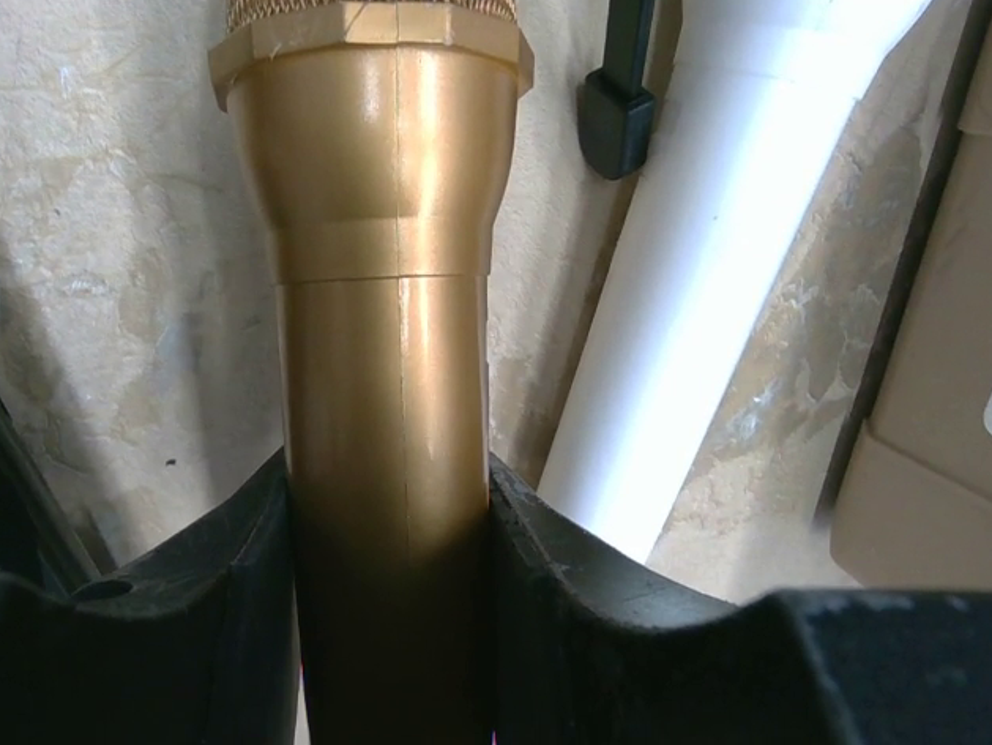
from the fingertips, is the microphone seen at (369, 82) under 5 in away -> Yes
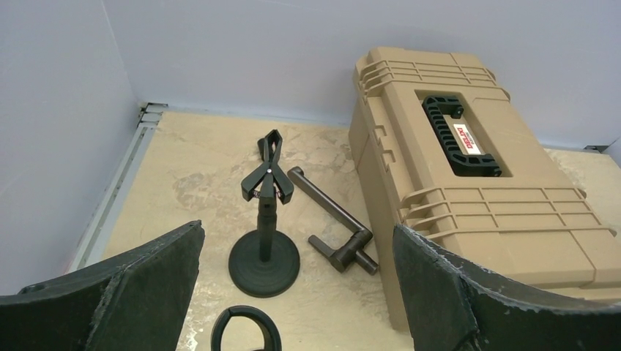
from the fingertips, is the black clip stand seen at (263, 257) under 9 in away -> No
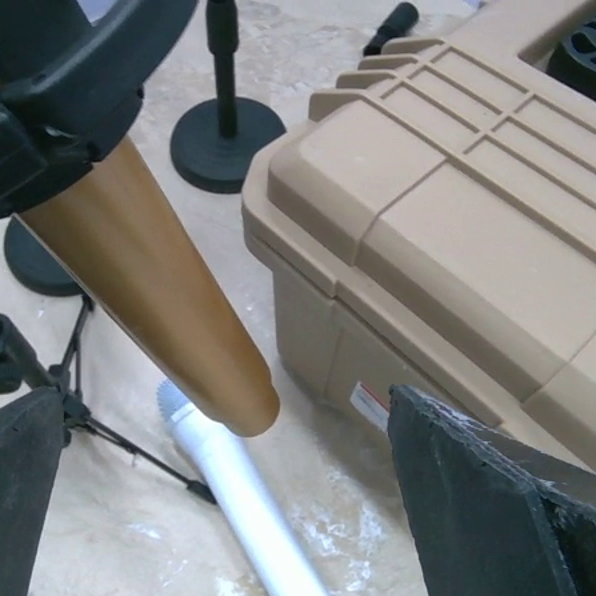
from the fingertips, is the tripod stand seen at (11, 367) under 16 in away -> Yes
